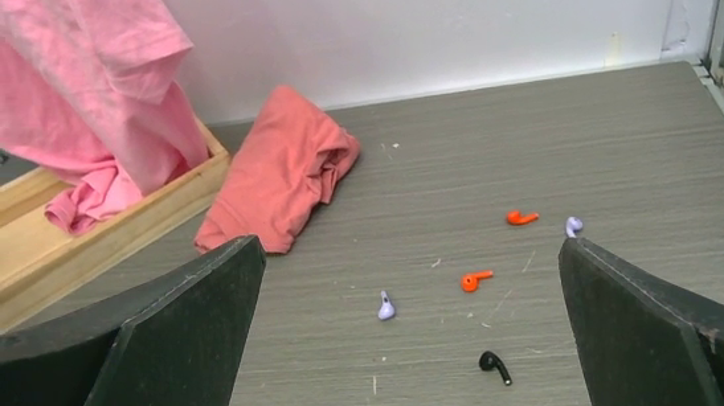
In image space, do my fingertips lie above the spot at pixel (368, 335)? Yes.
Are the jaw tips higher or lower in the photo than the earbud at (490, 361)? The jaw tips are higher in the photo.
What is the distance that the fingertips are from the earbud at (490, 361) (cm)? I'd put it at 31.5 cm.
